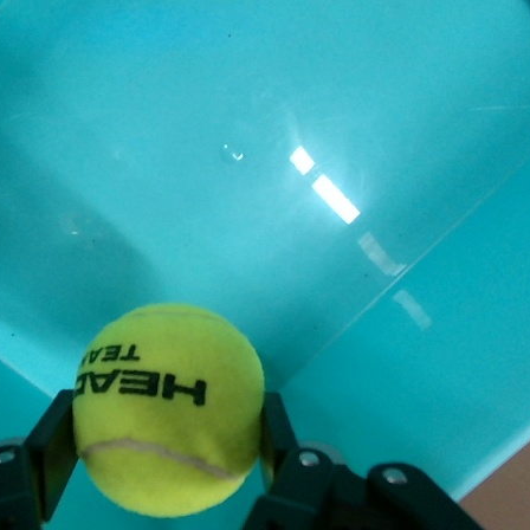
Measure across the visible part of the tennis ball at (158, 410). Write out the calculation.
Real span ≈ 5.5 cm
Edge pixels: (73, 410), (260, 410)
Span in pixels = 260 - 73 = 187 px
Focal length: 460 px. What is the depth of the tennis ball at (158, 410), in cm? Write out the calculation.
Distance = focal length · real span / span in pixels = 460 · 5.5 / 187 = 13.5 cm
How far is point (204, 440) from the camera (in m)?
0.124
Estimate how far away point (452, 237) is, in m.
0.234
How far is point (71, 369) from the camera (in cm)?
23.2
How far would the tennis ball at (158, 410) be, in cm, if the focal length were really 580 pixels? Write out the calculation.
Distance = focal length · real span / span in pixels = 580 · 5.5 / 187 = 17.1 cm
